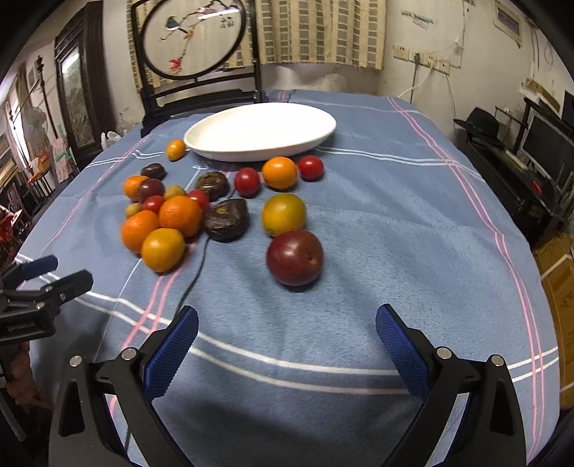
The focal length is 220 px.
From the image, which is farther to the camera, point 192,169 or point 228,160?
point 192,169

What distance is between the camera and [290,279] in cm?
14.9

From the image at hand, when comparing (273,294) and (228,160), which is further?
(228,160)

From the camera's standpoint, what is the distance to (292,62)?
80.6 centimetres

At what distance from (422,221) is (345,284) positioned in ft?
0.39

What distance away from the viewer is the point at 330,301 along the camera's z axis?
155mm

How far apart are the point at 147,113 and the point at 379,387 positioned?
0.76m

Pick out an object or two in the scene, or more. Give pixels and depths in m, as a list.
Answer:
- blue-clothed counter [395,223]: 0.202 m
- round dark-red plum [295,257]: 0.146 m
- white oval ceramic dish [262,131]: 0.366 m

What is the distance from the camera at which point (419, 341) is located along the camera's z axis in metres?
0.07

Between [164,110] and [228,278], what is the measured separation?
62.1cm

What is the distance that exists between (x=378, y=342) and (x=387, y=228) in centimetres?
11.1

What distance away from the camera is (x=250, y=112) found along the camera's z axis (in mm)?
407

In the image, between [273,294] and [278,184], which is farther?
[278,184]

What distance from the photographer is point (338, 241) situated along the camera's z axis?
193mm

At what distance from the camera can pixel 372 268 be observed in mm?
172

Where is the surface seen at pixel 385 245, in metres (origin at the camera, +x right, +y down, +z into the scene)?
(0.088, 0.001, 0.185)

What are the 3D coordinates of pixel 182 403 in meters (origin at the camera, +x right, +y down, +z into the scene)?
(-0.069, 0.104, 0.103)

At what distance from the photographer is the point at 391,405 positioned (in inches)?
3.97
